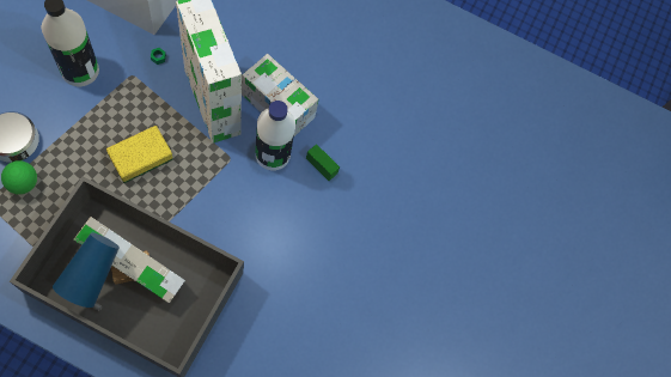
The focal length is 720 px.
* **line length the point at (65, 40) to the sponge at (140, 153):** 0.7 ft
* **the sponge at (140, 153) camera range:** 4.1 ft
* **the box at (279, 86) observed depth:** 4.2 ft
* **the point at (464, 102) distance from the box at (279, 86):** 1.2 ft
* **the point at (209, 156) z distance from camera:** 4.2 ft
